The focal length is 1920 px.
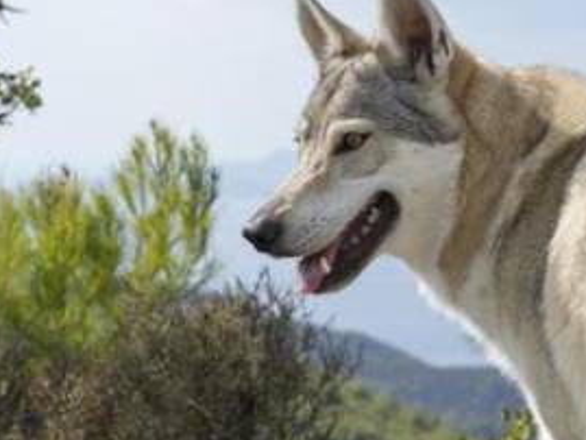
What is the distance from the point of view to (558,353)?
555 cm

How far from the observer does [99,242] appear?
40.4 feet

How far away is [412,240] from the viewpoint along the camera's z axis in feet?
21.0

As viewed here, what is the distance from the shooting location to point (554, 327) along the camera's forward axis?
5556 mm

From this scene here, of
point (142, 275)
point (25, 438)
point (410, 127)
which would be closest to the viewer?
point (410, 127)

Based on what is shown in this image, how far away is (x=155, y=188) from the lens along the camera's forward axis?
41.6ft

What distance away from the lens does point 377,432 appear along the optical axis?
30.0 metres

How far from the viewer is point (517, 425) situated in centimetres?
957

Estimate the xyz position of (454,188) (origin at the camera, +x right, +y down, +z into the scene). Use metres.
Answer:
(0.53, -0.10, 6.34)

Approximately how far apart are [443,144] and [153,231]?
20.3 ft

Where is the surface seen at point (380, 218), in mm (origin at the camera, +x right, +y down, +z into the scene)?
(290, -3, 6381)

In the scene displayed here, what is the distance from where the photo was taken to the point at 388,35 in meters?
6.43

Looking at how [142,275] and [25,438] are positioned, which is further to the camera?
[142,275]

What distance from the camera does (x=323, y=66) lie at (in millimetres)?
6746

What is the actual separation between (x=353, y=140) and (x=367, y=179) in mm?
147

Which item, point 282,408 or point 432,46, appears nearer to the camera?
point 432,46

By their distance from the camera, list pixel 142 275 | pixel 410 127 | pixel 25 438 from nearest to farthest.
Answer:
pixel 410 127 → pixel 25 438 → pixel 142 275

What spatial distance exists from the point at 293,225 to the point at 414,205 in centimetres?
43

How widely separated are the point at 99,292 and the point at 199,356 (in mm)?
2077

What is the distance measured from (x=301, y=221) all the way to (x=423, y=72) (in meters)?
0.68

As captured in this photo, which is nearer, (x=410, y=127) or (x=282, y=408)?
(x=410, y=127)

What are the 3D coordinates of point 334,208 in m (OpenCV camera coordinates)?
(0.14, -0.04, 6.26)

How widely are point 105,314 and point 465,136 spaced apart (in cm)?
596
